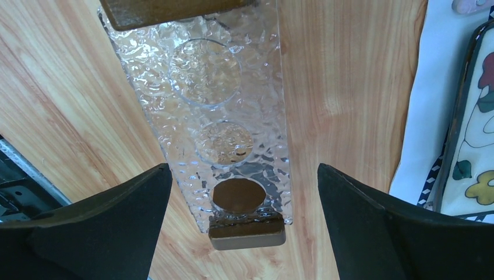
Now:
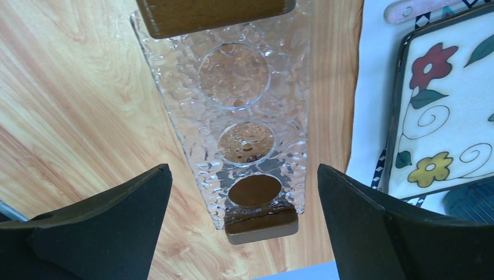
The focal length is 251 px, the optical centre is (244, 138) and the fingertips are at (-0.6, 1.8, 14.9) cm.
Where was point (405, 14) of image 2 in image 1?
[478, 4]
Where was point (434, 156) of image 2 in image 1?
out of view
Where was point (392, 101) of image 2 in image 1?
[455, 101]
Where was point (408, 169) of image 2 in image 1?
[467, 182]
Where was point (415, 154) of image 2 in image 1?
[476, 165]
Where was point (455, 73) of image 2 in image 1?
out of view
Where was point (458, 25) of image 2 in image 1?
out of view
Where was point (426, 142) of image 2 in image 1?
[491, 152]
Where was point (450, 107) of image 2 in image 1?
out of view
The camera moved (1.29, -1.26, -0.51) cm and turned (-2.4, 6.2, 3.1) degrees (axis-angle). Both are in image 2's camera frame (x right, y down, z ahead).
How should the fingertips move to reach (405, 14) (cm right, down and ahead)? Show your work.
Match in image 1: (478, 4)
Lens distortion: small
With the camera's turn undone = (478, 4) rotated by (2.4, -6.2, -3.1) degrees = (429, -8)
Shift in x = 429 - 405 = 24 px
Pixels from centre = 429 - 244 = 185 px
Depth = (focal length * move right - pixels from centre * move ahead) / shift = (251 * 1.29 - 185 * (-0.51)) / 24 = (323.79 - (-94.35)) / 24 = 418.14 / 24 = 17.4 cm
Right of the camera ~ 11.3 cm
Down from the camera ~ -8.7 cm
From the fingertips = (right, down, depth) - fingertips = (11.3, -8.7, 17.4) - (-0.6, 1.8, 14.9) = (11.9, -10.5, 2.5) cm
Between the fingers? no
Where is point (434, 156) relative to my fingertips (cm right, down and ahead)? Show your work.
Match in image 1: out of view, so can't triangulate
Depth by eye ~ 26.7 cm
Right of the camera ~ 20.5 cm
Down from the camera ~ 1.9 cm
From the fingertips = (right, down, depth) - fingertips = (20.5, 1.9, 26.7) - (-0.6, 1.8, 14.9) = (21.1, 0.1, 11.8) cm
Between the fingers? no
